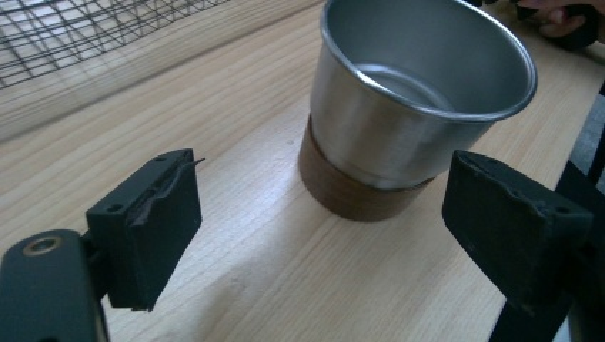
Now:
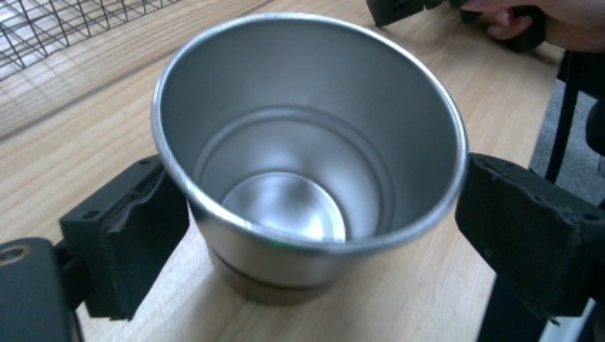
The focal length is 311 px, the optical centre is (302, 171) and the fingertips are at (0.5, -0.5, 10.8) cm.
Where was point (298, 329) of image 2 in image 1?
[373, 239]
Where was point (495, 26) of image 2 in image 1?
[548, 24]
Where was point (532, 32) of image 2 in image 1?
[585, 30]
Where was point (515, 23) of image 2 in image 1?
[569, 22]
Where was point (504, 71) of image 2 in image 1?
[554, 66]
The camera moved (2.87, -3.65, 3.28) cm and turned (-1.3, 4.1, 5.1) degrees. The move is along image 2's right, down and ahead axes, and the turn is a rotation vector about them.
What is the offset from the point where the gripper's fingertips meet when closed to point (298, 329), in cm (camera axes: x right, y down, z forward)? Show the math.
Same point in image 1: (373, 239)
Lens distortion: small
With the camera's turn undone = (373, 239) rotated by (1.3, -4.1, -5.1) degrees = (355, 225)
Parallax in y = 225 - 329 = -104 px
Pixels from centre = 225 - 171 = 54 px
Depth = (focal length * move down - pixels from centre * move ahead) / parallax = (311 * (-3.65) - 54 * 3.28) / (-104) = (-1135.15 - 177.12) / (-104) = -1312.27 / (-104) = 12.6 cm
Right of the camera = (x - centre x) * depth / focal length = (298 - 302) * 12.6 / 311 = -0.2 cm
Down from the camera = (y - centre y) * depth / focal length = (329 - 171) * 12.6 / 311 = 6.4 cm
From the fingertips = (right, down, depth) - fingertips = (-0.2, 6.4, 12.6) - (0.5, -0.5, 10.8) = (-0.7, 6.9, 1.8) cm
Would closing now pinch that exact spot? no
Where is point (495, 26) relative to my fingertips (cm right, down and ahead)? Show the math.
Same point in image 1: (548, 24)
Lens distortion: small
With the camera's turn undone = (548, 24) rotated by (1.3, -4.1, -5.1) degrees = (503, 3)
Parallax in y = 3 - 26 = -23 px
Pixels from centre = 3 - 171 = -168 px
Depth = (focal length * move down - pixels from centre * move ahead) / parallax = (311 * (-3.65) - (-168) * 3.28) / (-23) = (-1135.15 - (-551.04)) / (-23) = -584.11 / (-23) = 25.4 cm
Right of the camera ≈ 16.0 cm
Down from the camera ≈ -12.0 cm
From the fingertips = (right, down, depth) - fingertips = (16.0, -12.0, 25.4) - (0.5, -0.5, 10.8) = (15.5, -11.5, 14.6) cm
Would closing now pinch that exact spot? no
